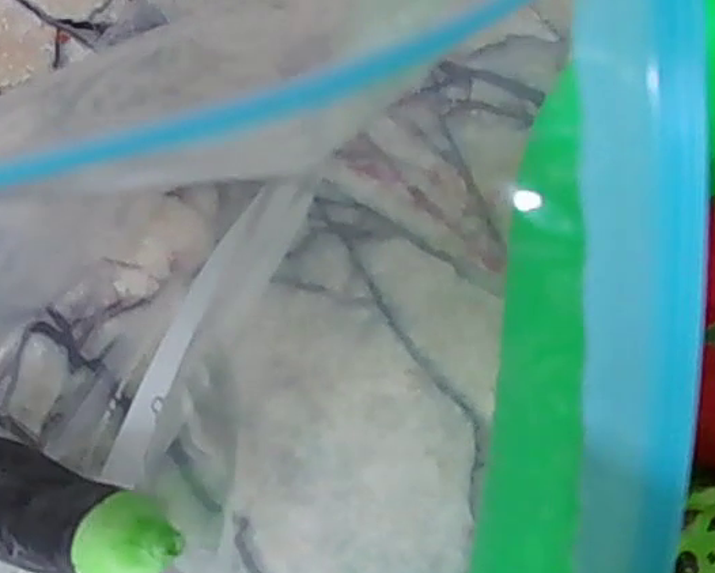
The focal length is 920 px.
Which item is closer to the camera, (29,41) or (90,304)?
(90,304)

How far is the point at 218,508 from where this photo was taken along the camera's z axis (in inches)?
10.92

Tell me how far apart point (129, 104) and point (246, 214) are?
66 millimetres

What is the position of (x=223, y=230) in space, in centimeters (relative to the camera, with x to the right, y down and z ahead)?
(-4.5, -1.9, 30.6)

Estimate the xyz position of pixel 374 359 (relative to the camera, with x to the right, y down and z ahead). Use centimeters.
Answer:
(0.5, 2.2, 28.2)

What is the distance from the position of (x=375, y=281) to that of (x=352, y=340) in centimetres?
2.0

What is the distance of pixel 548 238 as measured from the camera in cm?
18.2

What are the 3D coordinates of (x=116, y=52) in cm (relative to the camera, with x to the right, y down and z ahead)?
(-9.3, -9.0, 33.9)

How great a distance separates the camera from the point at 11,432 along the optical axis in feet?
0.984

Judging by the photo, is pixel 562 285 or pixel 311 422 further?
pixel 311 422

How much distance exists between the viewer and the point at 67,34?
1.145 ft

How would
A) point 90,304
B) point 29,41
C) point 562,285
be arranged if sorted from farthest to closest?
point 29,41 > point 90,304 > point 562,285

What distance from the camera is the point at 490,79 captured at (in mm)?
303

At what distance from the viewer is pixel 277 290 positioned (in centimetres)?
29.5

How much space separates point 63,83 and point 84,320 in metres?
0.096

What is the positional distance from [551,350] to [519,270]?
1.8 centimetres

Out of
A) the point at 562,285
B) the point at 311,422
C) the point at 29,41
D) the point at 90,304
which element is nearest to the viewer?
the point at 562,285

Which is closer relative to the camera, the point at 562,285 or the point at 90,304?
the point at 562,285

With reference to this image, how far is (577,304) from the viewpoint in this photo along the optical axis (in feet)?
0.584

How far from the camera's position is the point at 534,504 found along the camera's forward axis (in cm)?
16.7

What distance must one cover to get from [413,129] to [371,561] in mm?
139

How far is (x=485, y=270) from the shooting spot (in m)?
0.283
